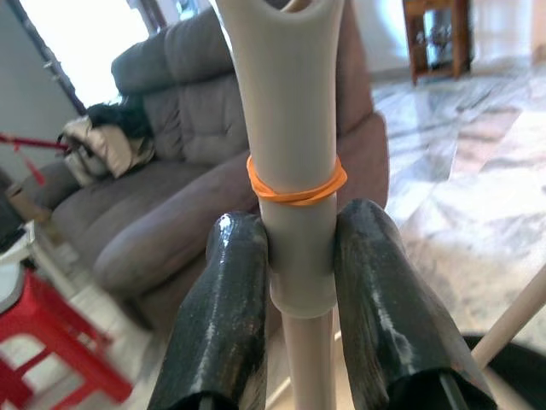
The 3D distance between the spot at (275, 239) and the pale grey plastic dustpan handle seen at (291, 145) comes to 27mm.
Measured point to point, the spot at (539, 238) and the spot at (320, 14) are 1225mm apart.
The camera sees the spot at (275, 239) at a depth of 91mm.
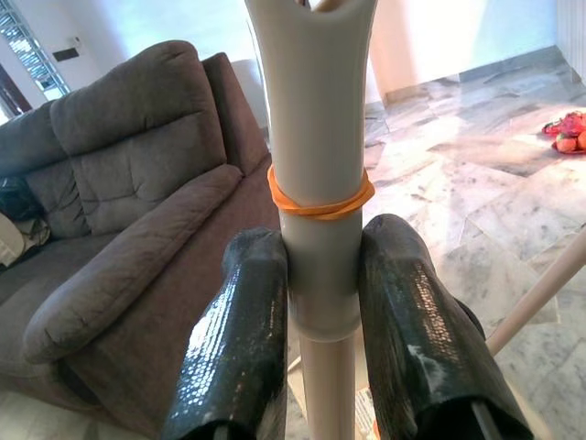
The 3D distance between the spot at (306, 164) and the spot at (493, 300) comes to 1095mm.
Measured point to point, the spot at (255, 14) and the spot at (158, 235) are 878mm apart.
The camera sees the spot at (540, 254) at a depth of 1067mm.
